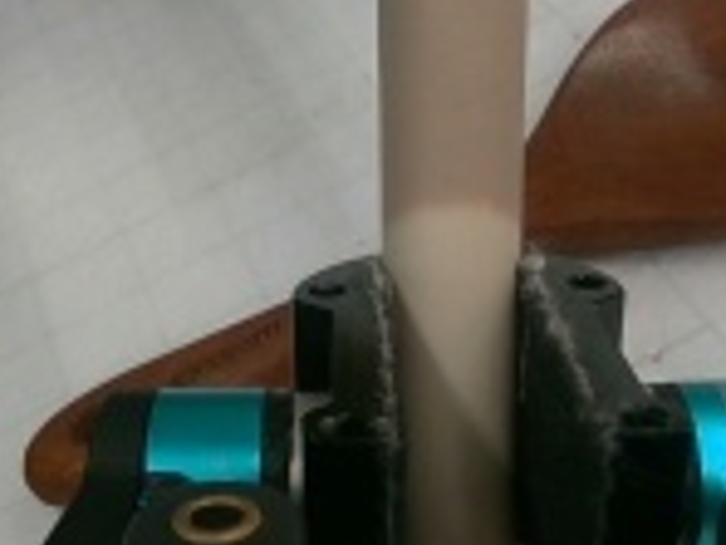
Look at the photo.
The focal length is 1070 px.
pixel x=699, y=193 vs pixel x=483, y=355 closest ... pixel x=483, y=355
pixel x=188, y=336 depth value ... 23.3 cm
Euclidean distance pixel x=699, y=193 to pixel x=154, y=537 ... 16.0 cm
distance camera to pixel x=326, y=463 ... 7.6 cm
